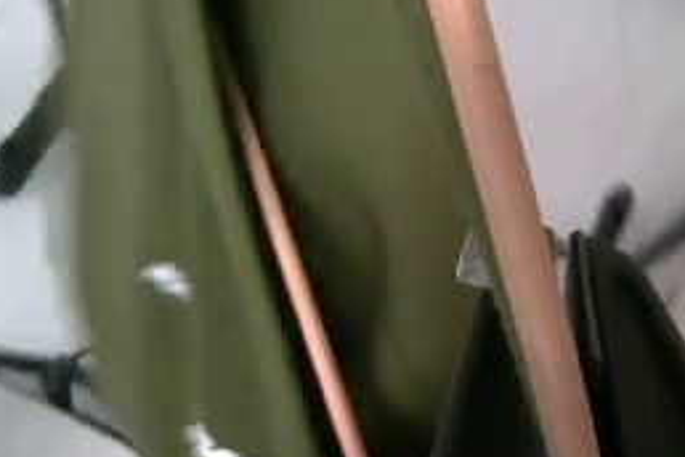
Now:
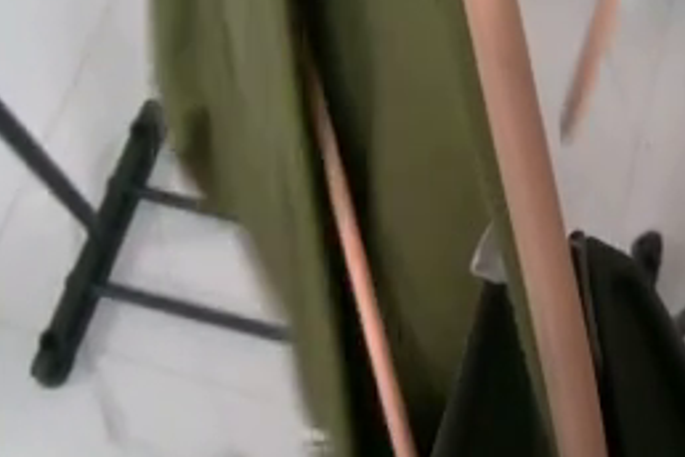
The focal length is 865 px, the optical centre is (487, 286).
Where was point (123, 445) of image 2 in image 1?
[61, 270]
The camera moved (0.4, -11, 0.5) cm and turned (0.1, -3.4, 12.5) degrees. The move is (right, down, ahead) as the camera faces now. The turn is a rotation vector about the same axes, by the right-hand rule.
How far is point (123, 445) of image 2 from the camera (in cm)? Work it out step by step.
Same point in image 1: (61, 270)
Lens distortion: small
Corrected for the turn = (61, 270) rotated by (-0.1, 3.4, -12.5) degrees = (129, 357)
Disparity in y = 357 - 445 = -88 px
Pixels from centre = 357 - 286 = 71 px
Depth = (focal length * move down - pixels from centre * move ahead) / disparity = (865 * (-11) - 71 * 0.5) / (-88) = (-9515 - 35.5) / (-88) = -9550.5 / (-88) = 108.5 cm
